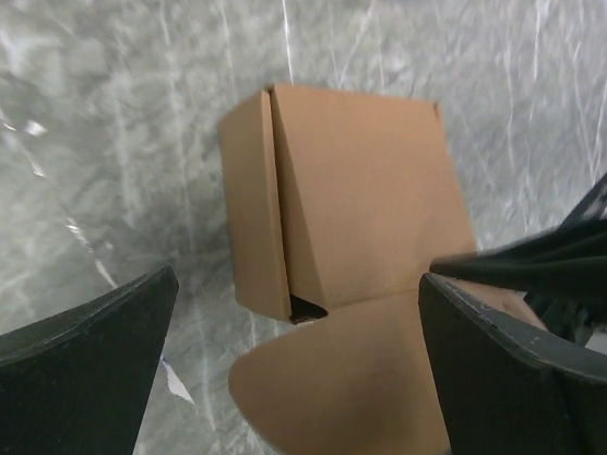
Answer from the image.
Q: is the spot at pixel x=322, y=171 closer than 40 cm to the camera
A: yes
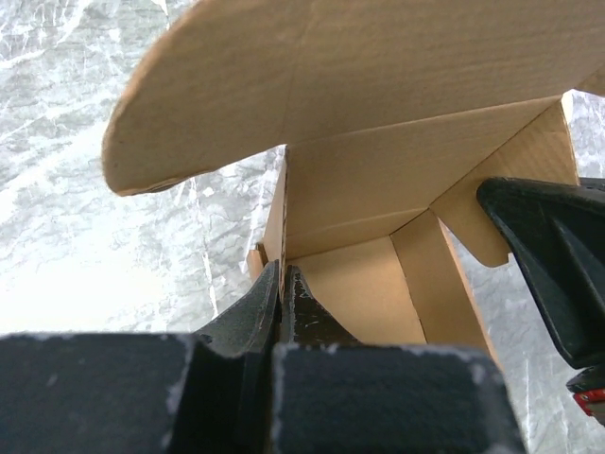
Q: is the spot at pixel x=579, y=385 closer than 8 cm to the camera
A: no
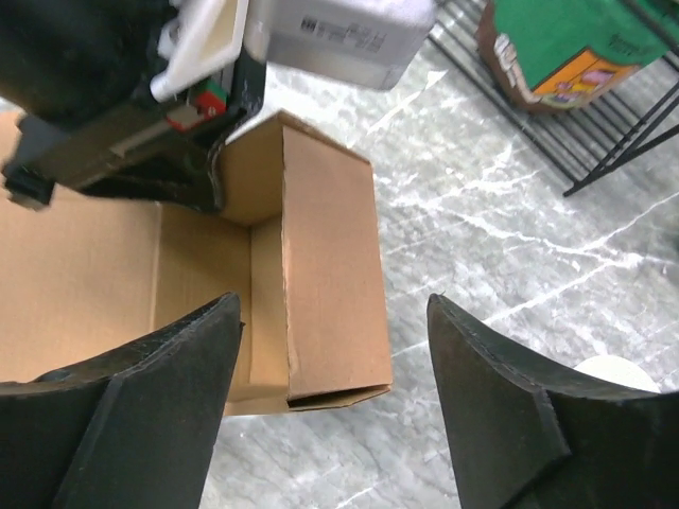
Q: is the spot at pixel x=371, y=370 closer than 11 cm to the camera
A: no
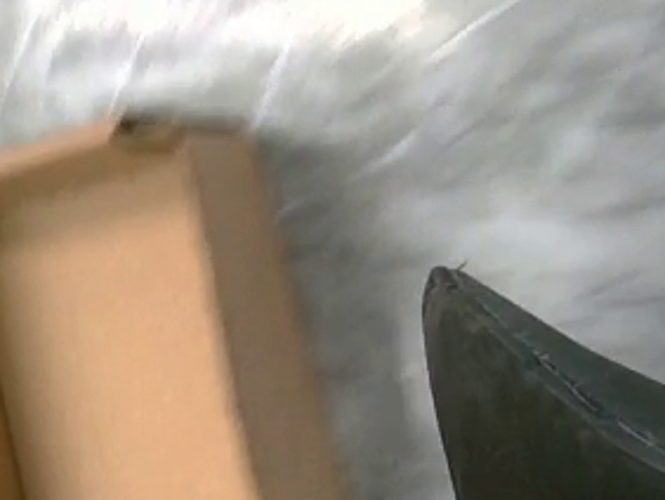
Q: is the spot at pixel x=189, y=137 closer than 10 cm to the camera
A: no
